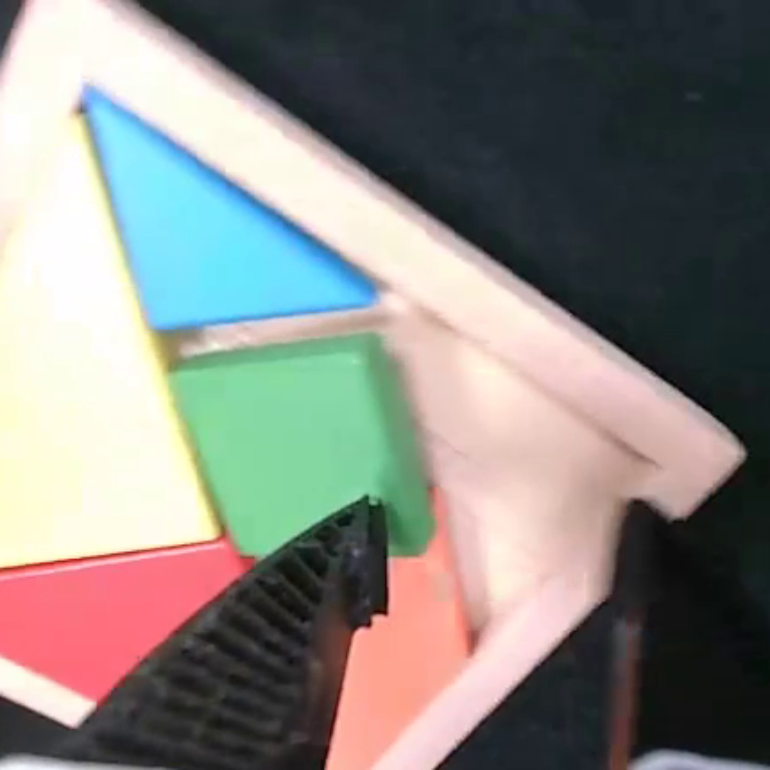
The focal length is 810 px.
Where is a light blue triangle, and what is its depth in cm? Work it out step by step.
Pixel: (212, 235)
Opposite edges: (145, 316), (236, 185)
Size in the image = sqrt((236 - 145)^2 + (316 - 185)^2) = 160 px
True size: about 2.6 cm
Distance from the camera = focal length * true size / size in the image = 810 * 2.6 / 160 = 13.2 cm
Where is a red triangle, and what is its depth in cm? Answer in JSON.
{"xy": [77, 609], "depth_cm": 15.6}
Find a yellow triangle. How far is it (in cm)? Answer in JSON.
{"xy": [43, 430], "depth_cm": 13.9}
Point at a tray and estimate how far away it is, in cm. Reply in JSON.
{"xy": [598, 387], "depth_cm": 13.4}
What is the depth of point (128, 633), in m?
0.158
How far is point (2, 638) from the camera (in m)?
0.159
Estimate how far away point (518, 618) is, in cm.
15.7
